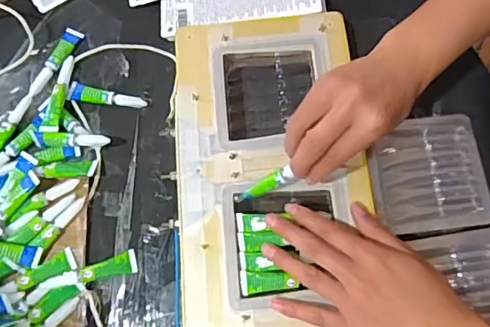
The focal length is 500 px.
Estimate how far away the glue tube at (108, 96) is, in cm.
51.4
